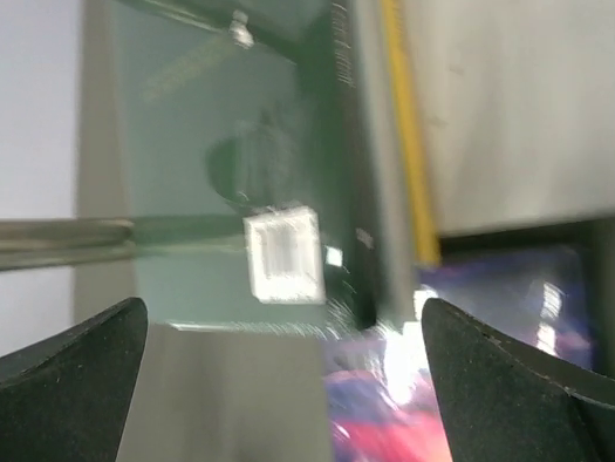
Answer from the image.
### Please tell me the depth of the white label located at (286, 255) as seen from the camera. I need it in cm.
17 centimeters.

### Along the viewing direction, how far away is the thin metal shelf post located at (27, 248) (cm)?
21 centimeters.

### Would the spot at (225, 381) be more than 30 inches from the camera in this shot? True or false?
False.

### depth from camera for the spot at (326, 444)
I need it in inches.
12 inches.

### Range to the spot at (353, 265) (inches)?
6 inches.

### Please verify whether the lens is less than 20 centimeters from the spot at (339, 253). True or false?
True.

